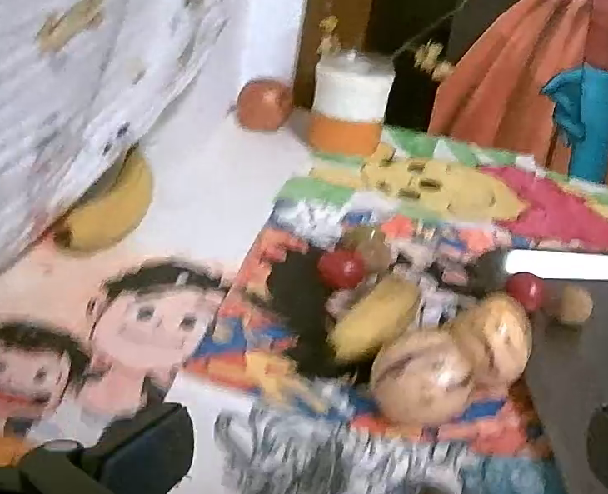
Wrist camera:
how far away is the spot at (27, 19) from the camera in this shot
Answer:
Close to 11.1 in.
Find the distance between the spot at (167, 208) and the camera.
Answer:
I'd say 19.3 in.
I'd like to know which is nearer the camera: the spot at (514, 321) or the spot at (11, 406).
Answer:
The spot at (11, 406).
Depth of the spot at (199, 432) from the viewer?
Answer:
The camera is 10.8 in from the spot at (199, 432).
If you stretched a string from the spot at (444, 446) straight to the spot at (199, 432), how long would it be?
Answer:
approx 4.7 in
